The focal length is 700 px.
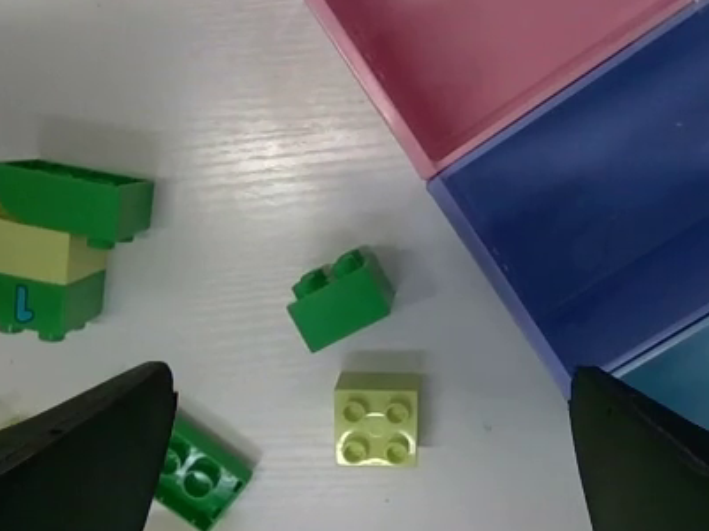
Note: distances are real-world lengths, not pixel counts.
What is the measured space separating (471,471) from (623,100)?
0.507ft

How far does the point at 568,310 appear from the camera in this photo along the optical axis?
9.89 inches

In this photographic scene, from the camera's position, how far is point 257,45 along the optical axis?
256 millimetres

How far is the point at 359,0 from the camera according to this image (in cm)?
24.6

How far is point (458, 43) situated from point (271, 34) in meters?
0.07

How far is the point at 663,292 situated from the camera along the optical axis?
21.1cm

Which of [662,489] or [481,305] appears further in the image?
[481,305]

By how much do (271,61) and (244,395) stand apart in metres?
0.13

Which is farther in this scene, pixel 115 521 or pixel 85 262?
pixel 85 262

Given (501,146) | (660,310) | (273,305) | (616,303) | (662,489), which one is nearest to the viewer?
(662,489)

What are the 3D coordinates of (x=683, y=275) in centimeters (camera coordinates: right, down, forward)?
(10.5, 0.3, 21.4)

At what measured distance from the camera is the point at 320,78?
0.26m

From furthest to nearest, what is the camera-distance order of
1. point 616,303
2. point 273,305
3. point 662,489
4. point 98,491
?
1. point 273,305
2. point 616,303
3. point 98,491
4. point 662,489

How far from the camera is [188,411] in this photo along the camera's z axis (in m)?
0.29

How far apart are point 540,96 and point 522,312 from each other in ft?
0.19

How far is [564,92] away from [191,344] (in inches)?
6.88

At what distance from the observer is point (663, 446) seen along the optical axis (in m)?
0.09

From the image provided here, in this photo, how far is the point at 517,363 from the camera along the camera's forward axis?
267 mm

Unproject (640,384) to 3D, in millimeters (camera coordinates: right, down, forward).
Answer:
(112, 47, 263)

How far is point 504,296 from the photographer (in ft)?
0.62

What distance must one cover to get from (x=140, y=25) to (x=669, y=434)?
0.23 metres

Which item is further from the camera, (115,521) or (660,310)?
(660,310)

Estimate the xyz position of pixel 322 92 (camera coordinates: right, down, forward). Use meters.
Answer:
(-0.011, -0.063, 0.257)
